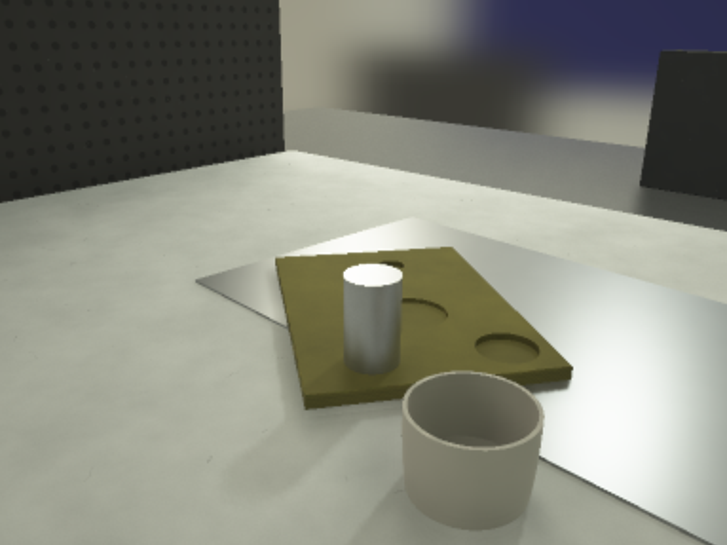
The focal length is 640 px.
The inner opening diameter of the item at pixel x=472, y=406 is 2.1in.
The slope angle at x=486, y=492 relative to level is 87°.
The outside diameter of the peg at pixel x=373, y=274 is 1.2in.
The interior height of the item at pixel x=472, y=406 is 1.2in.
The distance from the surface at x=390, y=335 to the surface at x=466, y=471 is 4.2in.
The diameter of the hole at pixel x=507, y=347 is 1.4in.
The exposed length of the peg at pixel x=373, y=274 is 2.0in.
